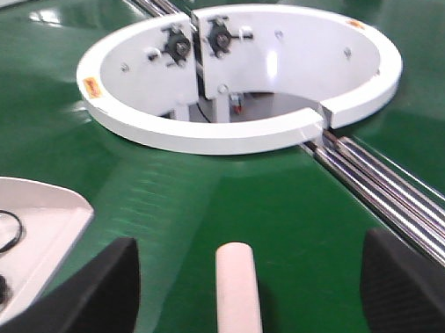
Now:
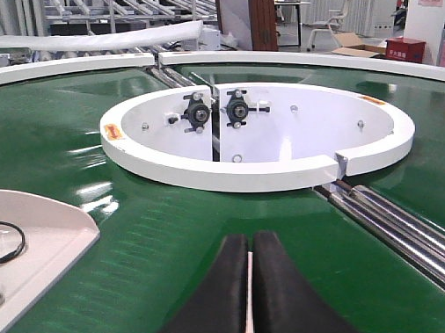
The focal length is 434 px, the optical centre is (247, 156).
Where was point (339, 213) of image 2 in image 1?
[323, 171]
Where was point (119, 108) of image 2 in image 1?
[95, 53]
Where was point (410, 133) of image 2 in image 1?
[395, 73]
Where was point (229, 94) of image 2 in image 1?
[210, 22]
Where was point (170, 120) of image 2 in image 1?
[150, 57]
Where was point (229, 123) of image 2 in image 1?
[212, 53]
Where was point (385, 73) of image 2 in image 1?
out of view
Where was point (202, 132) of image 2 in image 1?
[185, 64]
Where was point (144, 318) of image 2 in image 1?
[145, 304]
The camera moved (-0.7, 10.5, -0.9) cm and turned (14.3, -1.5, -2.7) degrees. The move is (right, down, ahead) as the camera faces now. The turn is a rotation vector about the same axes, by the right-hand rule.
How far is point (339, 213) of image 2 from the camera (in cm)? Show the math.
In image 1: (323, 171)
Lens distortion: small
Corrected for the turn = (323, 171) rotated by (-14.3, 1.5, 2.7) degrees = (335, 287)
Shift in y = 287 - 213 = 74 px
Pixels from centre = 287 - 156 = 131 px
Depth = (focal length · move down - pixels from centre · move ahead) / shift = (434 · 10.5 - 131 · (-0.9)) / 74 = (4557 - (-117.9)) / 74 = 4674.9 / 74 = 63.2 cm
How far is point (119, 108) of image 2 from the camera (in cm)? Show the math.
In image 1: (95, 53)
Lens distortion: small
Corrected for the turn = (95, 53) rotated by (-14.3, 1.5, 2.7) degrees = (114, 157)
Shift in y = 157 - 108 = 49 px
Pixels from centre = 157 - 156 = 1 px
Depth = (focal length · move down - pixels from centre · move ahead) / shift = (434 · 10.5 - 1 · (-0.9)) / 49 = (4557 - (-0.9)) / 49 = 4557.9 / 49 = 93.0 cm
